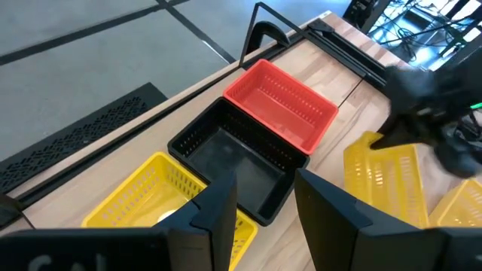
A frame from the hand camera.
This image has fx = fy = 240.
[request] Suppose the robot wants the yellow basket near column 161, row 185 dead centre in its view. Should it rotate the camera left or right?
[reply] left
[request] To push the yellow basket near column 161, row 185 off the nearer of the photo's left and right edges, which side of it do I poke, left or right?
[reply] right
